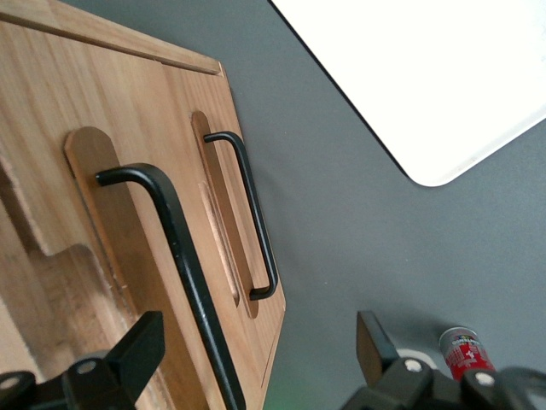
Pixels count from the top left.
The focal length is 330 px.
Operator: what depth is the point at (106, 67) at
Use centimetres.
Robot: Depth: 17.8 cm.
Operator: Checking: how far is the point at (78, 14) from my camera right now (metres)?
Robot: Around 0.163 m.
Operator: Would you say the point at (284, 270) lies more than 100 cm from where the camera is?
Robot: no
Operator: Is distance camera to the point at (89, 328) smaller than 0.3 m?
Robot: yes
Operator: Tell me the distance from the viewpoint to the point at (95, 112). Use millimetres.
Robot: The camera is 164 mm from the point at (95, 112).
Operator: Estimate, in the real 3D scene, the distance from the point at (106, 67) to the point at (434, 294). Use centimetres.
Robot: They're about 45.1 cm apart.
